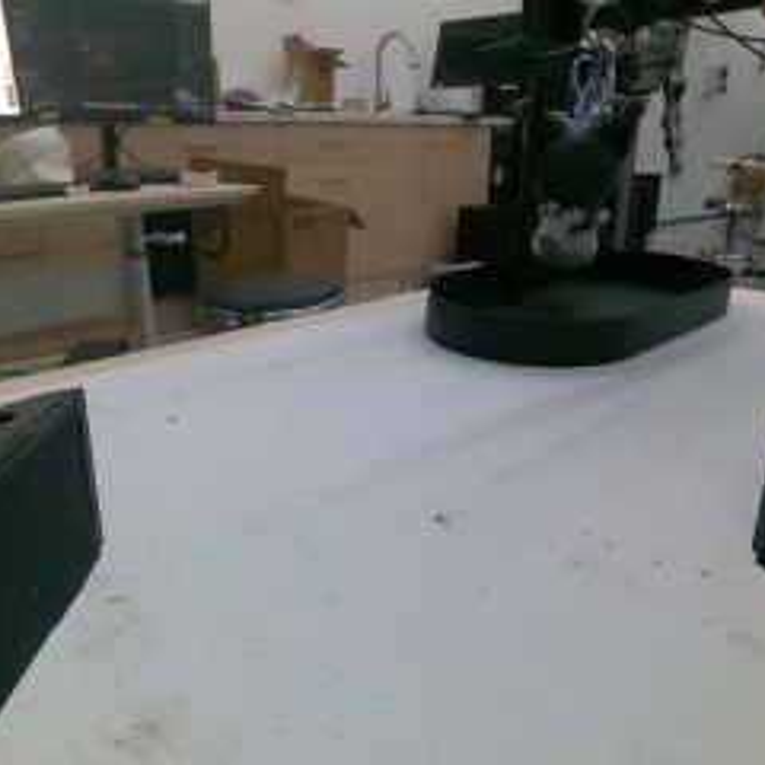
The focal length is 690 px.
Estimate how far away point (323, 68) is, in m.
3.131
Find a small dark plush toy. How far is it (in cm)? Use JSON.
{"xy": [588, 145], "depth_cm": 52.6}
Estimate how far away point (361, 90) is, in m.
3.382
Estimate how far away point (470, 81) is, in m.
0.457
